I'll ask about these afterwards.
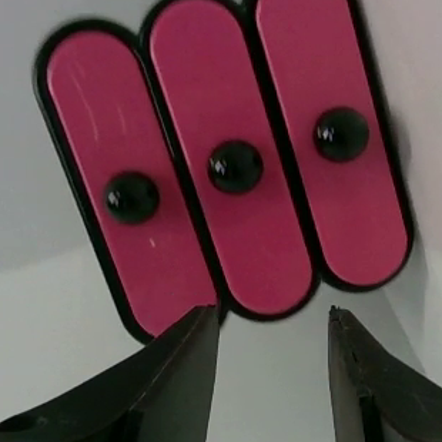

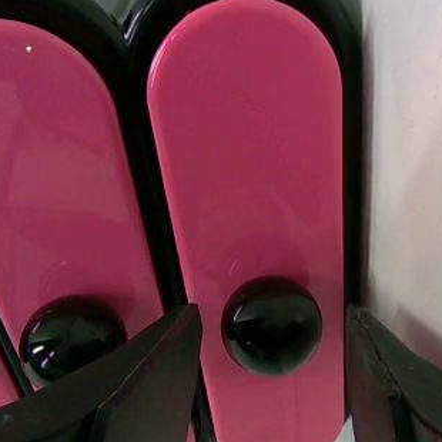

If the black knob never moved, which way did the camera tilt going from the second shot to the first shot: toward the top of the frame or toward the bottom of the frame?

Toward the bottom of the frame.

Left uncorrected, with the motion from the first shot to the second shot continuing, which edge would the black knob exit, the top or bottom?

Bottom.

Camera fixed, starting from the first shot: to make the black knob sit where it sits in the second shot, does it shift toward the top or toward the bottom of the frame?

Toward the bottom.

